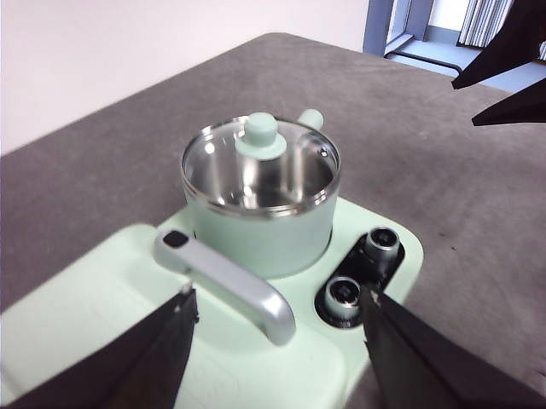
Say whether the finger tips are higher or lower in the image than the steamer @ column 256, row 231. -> Lower.
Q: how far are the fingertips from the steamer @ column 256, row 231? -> ~21.5 cm.
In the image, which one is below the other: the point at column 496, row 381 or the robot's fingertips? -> The point at column 496, row 381.
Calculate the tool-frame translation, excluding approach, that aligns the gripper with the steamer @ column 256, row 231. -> Left: 2.1 cm; down: 6.9 cm.
